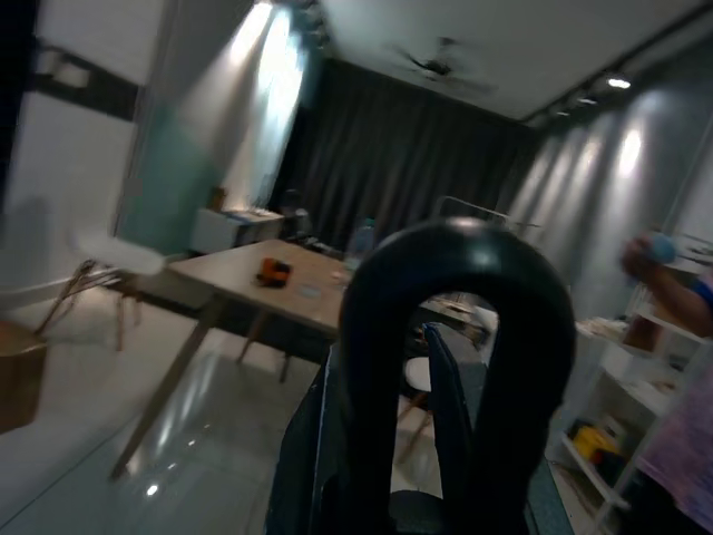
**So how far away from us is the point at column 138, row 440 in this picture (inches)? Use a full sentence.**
The range from the camera to the point at column 138, row 440 is 48.5 inches.

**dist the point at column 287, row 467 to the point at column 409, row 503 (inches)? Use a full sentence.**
Between the point at column 287, row 467 and the point at column 409, row 503, the distance is 0.9 inches.

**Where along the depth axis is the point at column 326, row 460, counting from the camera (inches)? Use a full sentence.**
The distance between the lens and the point at column 326, row 460 is 2.7 inches.

